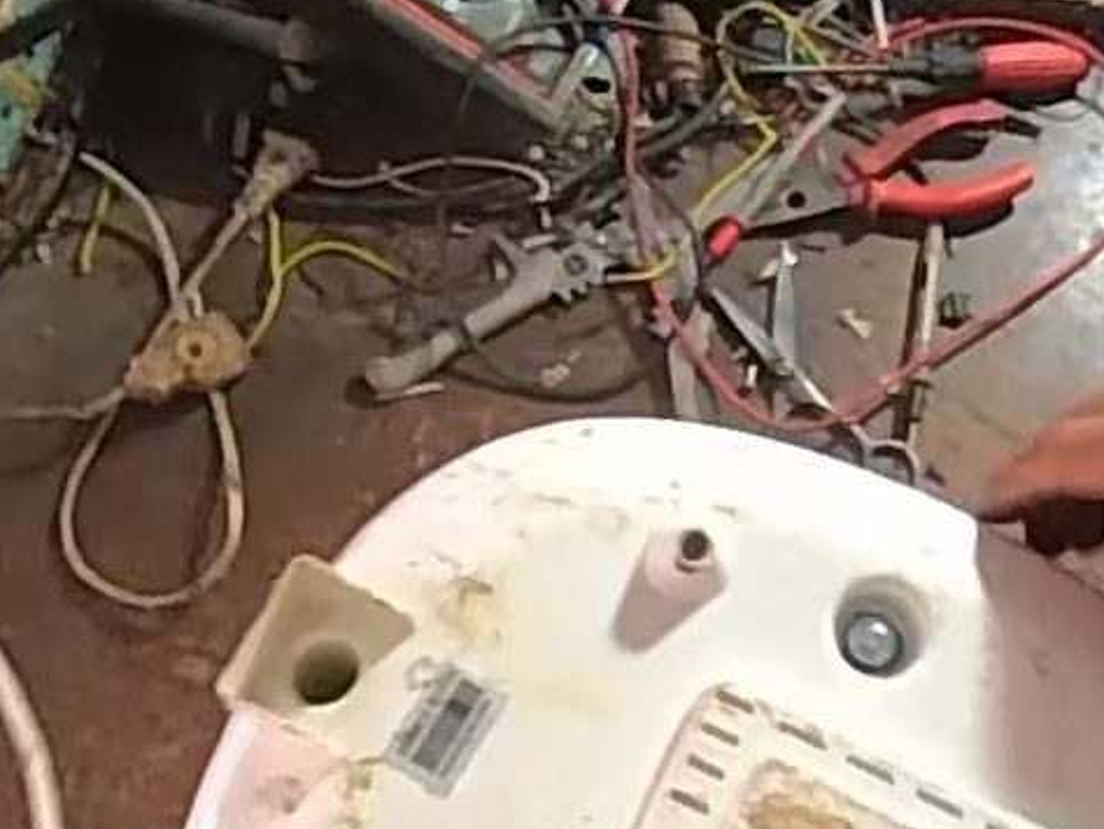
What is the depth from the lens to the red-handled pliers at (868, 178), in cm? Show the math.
Opposite edges: (738, 223), (1009, 125)
Real size across the line of sight ≈ 13.2 cm
Apparent size = √((1009 - 738)² + (223 - 125)²) = 288 px
Focal length ≈ 1530 px
Depth = focal length × real size / apparent size = 1530 × 13.2 / 288 = 70.1 cm
